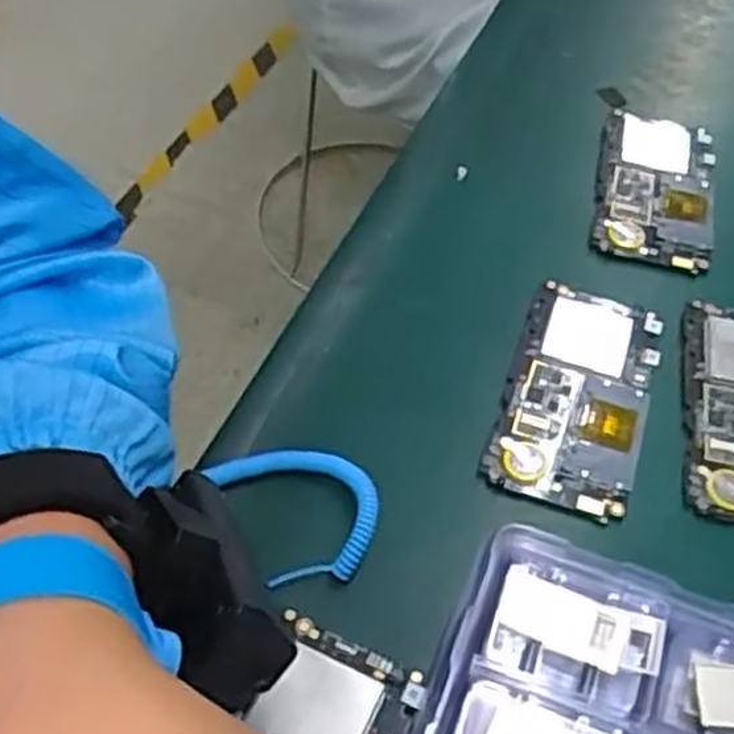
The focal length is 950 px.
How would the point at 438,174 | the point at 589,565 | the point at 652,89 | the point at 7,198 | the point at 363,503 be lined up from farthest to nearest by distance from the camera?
the point at 652,89, the point at 438,174, the point at 363,503, the point at 589,565, the point at 7,198

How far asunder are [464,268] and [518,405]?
91 millimetres

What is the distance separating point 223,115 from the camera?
164.2cm

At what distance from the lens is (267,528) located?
15.73 inches

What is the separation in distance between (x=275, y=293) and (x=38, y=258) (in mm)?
1115

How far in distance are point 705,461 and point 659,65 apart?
12.55 inches

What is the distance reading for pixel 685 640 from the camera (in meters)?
0.35

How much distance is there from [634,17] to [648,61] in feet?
0.20

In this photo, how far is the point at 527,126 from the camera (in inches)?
22.79

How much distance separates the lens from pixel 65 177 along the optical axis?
1.162 ft

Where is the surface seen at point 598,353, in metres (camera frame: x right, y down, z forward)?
(0.115, -0.007, 0.467)

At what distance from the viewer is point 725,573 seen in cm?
40.5

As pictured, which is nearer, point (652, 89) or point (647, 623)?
point (647, 623)

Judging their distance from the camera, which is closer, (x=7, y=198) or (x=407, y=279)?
(x=7, y=198)

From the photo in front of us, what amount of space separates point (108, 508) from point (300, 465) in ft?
0.54

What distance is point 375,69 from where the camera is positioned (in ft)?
3.25

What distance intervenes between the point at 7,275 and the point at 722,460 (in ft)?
1.03

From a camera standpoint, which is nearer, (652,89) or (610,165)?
(610,165)

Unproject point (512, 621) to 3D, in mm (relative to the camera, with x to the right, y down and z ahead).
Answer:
(53, 92, 348)

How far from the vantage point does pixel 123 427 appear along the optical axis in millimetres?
293

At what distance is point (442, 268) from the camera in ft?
1.65

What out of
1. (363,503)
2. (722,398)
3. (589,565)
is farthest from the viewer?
(722,398)

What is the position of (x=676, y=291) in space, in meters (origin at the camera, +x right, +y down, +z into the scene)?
(0.167, -0.041, 0.502)
